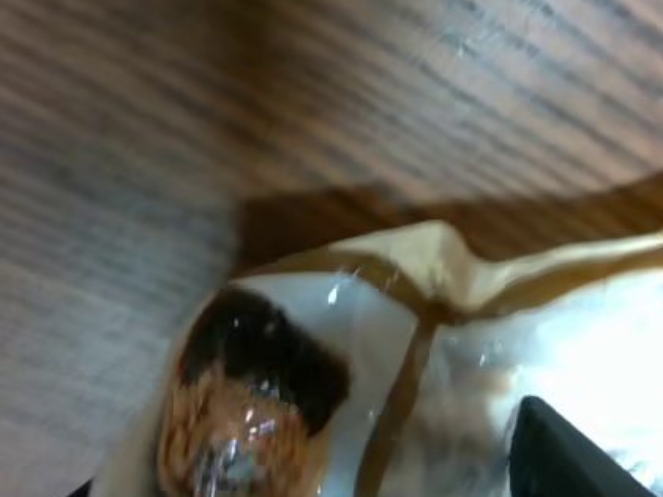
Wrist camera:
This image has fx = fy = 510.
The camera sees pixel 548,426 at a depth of 0.079 m.
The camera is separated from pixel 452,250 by 0.093 m.
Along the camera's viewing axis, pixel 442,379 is 0.096 m out.
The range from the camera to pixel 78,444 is 0.112 m.
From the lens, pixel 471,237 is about 0.094 m away.
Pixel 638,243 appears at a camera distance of 0.094 m.
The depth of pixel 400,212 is 0.092 m.
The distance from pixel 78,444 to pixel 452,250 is 0.089 m.
